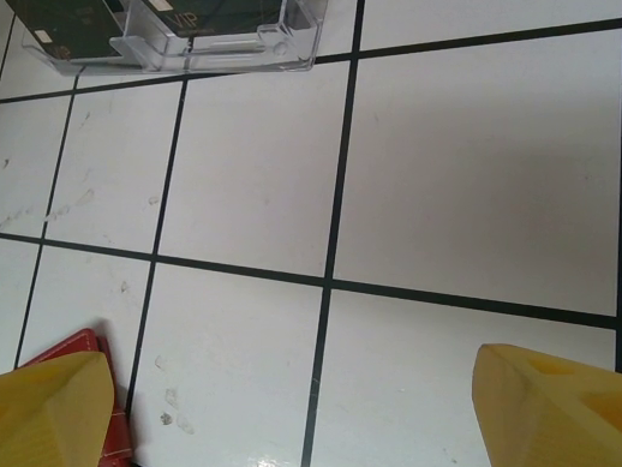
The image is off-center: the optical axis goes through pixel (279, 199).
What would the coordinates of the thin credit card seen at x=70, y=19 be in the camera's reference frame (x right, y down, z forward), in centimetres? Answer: (-11.7, -10.1, 26.4)
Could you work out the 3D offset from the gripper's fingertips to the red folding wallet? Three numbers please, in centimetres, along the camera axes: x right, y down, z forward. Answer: (-7.8, 8.3, 12.7)
